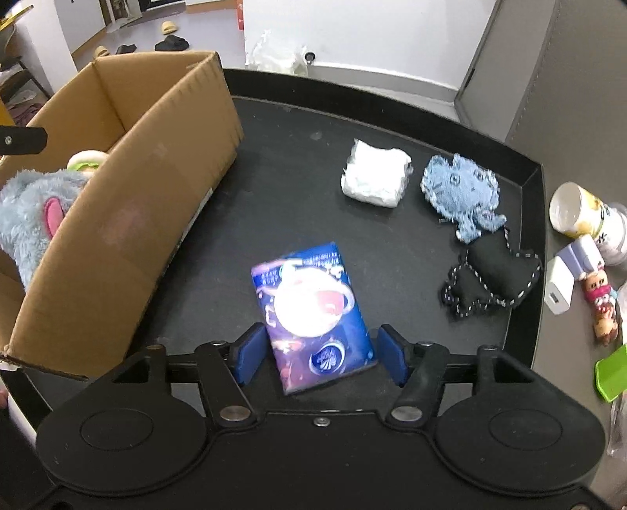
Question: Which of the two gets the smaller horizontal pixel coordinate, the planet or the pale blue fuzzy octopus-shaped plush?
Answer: The planet.

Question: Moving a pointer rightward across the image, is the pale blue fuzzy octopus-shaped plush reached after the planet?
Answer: Yes.

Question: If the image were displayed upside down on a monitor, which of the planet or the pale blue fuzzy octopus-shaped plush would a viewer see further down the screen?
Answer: The pale blue fuzzy octopus-shaped plush.

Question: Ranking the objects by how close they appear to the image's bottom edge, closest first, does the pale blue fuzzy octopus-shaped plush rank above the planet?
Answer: No.

